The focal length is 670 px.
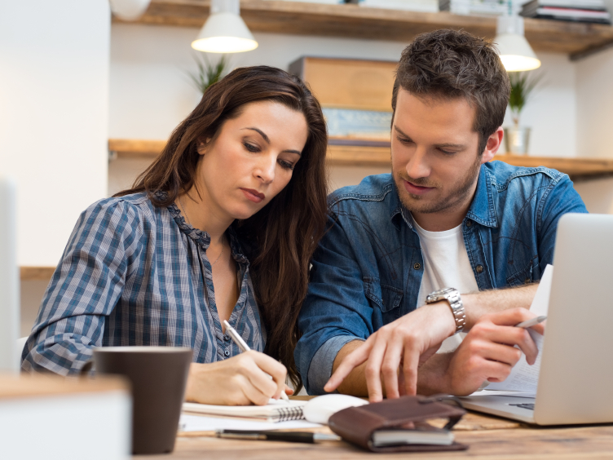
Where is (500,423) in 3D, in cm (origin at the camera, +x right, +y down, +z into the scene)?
(25, 25, 85)

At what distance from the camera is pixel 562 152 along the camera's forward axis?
128 inches

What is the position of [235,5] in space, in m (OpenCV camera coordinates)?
(-0.25, -0.80, 2.38)

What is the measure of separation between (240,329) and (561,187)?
0.82m

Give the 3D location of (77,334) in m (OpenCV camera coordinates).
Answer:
(-0.35, 0.16, 1.04)

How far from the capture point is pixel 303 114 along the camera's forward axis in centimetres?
150

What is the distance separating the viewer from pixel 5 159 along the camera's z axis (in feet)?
7.95

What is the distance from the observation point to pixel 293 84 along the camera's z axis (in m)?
1.50

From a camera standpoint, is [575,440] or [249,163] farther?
[249,163]

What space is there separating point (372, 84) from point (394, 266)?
148 centimetres

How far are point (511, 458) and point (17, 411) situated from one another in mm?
470

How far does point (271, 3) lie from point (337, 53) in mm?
457

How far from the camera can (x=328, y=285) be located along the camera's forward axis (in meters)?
1.45

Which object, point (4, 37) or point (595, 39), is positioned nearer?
point (4, 37)

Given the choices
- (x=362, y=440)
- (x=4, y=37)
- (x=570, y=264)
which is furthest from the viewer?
(x=4, y=37)

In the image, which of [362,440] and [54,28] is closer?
[362,440]

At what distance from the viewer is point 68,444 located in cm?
34

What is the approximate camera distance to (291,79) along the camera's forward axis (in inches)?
59.6

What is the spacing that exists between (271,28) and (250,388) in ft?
7.38

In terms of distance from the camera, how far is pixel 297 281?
1.49 metres

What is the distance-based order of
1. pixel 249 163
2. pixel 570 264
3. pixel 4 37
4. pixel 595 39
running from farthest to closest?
1. pixel 595 39
2. pixel 4 37
3. pixel 249 163
4. pixel 570 264

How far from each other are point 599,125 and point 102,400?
10.4 feet

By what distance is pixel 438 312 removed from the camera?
1.11 meters
